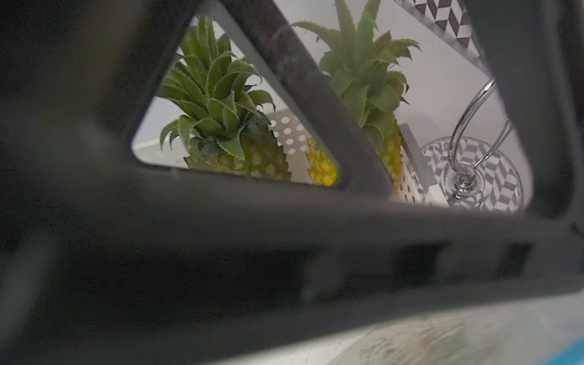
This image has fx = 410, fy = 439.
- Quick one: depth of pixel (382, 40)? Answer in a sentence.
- It's roughly 0.336 metres from the lens.
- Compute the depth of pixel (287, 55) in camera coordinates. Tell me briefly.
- Approximately 0.098 metres.
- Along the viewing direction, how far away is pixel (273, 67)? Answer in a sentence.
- I'd estimate 0.097 metres.
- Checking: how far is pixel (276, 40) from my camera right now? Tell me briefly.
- Depth: 0.098 metres.
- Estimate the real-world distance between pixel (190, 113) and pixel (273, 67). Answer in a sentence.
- They're about 0.263 metres apart.
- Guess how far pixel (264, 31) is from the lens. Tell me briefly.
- Close to 0.097 metres.
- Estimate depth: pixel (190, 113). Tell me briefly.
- About 0.349 metres.
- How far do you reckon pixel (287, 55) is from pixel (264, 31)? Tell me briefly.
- Roughly 0.007 metres in a straight line.
